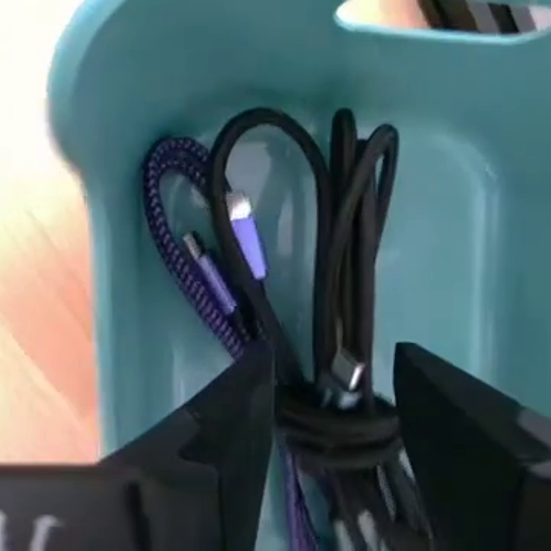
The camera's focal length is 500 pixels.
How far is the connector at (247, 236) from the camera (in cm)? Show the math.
Actual size: about 2.4 cm
Edge pixels: (235, 192), (259, 279)
Size in the image = sqrt((259 - 235)^2 + (279 - 192)^2) = 90 px
Depth = focal length * actual size / size in the image = 500 * 2.4 / 90 = 13.3 cm
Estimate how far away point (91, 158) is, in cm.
7.9
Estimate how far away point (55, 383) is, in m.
0.139
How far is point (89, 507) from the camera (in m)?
0.036
